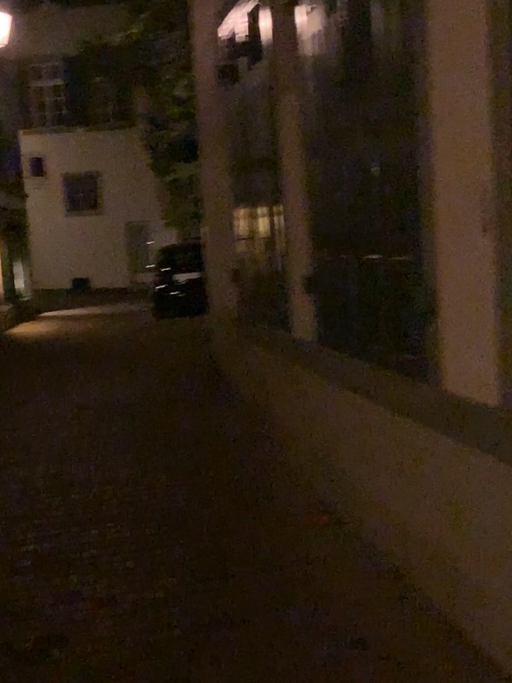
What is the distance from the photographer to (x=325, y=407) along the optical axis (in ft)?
14.4

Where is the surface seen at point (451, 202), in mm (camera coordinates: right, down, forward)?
(667, -473, 2851)

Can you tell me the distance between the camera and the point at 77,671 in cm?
292

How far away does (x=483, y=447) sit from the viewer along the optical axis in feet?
9.11

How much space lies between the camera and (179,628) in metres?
3.18

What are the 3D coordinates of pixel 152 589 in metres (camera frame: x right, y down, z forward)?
(-0.44, 1.06, 3.57)

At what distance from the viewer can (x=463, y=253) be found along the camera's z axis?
9.34ft

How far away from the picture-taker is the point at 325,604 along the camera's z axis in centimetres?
327

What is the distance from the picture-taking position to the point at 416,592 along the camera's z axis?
328 centimetres

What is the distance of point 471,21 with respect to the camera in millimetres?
2675

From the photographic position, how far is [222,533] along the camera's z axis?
413cm

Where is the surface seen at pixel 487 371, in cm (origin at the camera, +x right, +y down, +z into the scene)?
(77, 10, 279)

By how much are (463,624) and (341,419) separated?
1.49m
